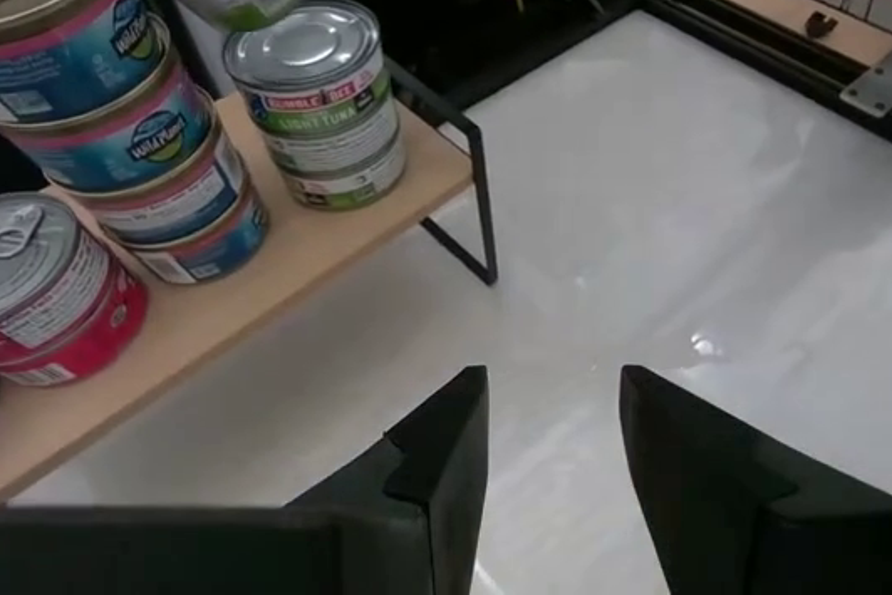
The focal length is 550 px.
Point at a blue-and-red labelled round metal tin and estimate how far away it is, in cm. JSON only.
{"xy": [151, 215], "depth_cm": 27.1}
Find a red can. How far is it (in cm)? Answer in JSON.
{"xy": [51, 299], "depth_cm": 25.6}
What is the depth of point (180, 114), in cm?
25.3
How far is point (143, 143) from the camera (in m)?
0.24
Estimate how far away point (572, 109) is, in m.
0.62
